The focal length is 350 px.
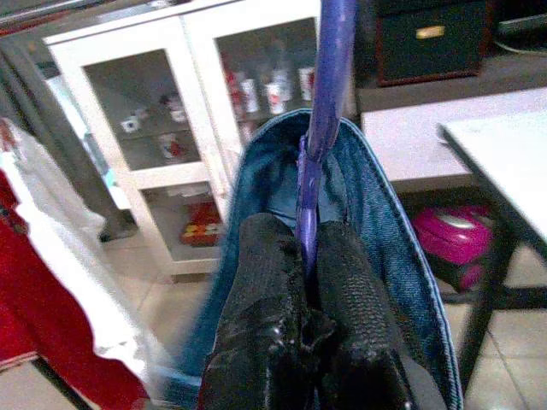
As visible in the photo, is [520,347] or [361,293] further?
[520,347]

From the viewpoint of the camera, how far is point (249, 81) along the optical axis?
2.918 feet

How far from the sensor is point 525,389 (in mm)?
791

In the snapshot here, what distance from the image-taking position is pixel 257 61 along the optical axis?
85.0 cm

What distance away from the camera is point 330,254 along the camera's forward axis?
0.077 m

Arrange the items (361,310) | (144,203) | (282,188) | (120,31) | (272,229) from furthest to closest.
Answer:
(144,203) > (120,31) > (282,188) > (272,229) > (361,310)

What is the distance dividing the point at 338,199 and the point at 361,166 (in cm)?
1.7

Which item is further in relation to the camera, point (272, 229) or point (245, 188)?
point (245, 188)

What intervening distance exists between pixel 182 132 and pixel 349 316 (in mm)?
1000

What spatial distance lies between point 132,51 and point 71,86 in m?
0.210

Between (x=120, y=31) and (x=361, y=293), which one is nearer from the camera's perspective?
(x=361, y=293)

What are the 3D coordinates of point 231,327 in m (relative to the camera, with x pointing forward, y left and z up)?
(0.060, 0.007, -0.022)

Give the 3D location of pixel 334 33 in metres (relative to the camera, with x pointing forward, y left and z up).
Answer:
(0.061, -0.011, 0.029)

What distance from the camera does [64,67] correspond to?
881 mm

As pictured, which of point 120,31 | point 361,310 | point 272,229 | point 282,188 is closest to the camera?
point 361,310

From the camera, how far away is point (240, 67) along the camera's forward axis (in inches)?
33.94

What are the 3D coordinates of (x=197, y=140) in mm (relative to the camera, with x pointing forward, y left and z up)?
(929, 198, 157)

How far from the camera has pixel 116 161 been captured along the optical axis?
1013mm

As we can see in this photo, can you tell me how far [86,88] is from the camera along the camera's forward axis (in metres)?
0.903

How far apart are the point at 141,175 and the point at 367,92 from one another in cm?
67.7

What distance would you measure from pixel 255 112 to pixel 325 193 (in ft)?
2.633

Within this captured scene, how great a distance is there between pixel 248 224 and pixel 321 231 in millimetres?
19

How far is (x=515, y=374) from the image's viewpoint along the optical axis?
81.9cm
